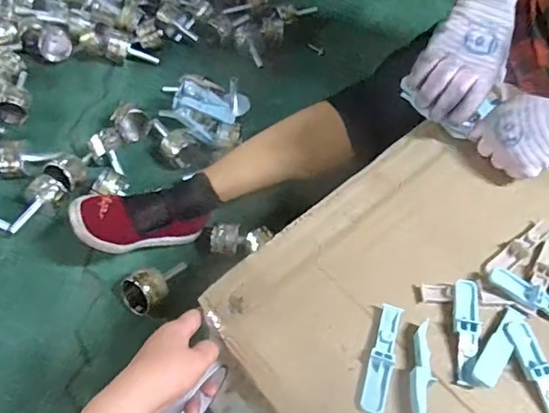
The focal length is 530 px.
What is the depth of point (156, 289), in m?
0.750
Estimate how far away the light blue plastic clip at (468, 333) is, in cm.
48.5
